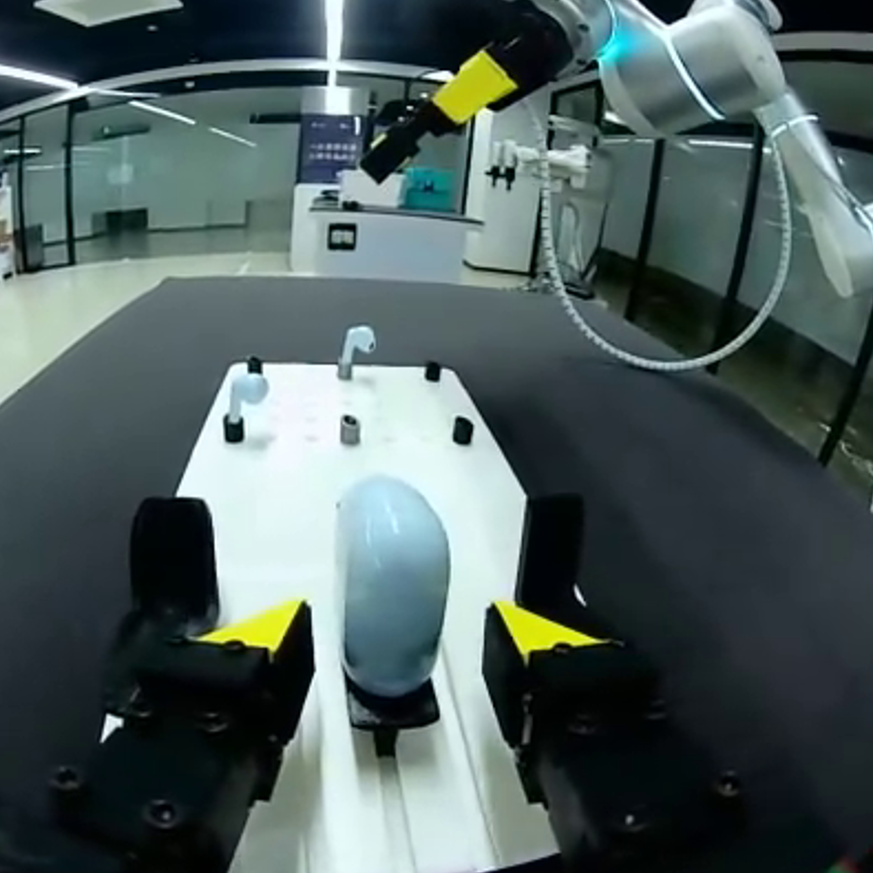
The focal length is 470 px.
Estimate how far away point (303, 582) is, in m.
0.159
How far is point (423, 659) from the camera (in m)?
0.090
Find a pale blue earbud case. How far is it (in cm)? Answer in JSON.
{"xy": [390, 580], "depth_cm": 8.6}
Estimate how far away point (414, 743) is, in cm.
10.7
